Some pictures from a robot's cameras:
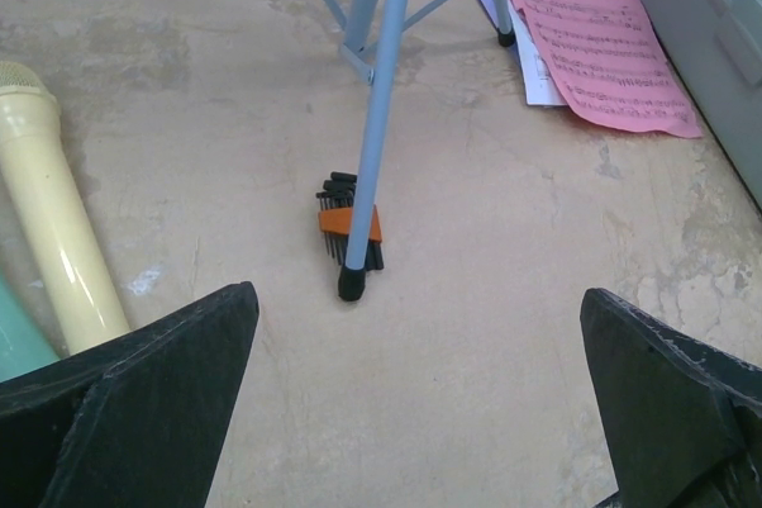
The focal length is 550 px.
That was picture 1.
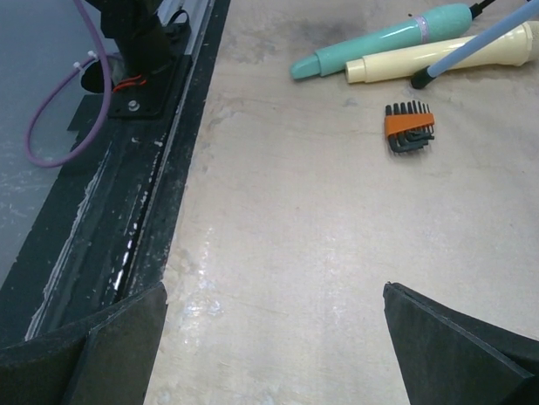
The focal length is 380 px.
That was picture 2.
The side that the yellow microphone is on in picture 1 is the left.
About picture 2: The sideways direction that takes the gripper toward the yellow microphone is right.
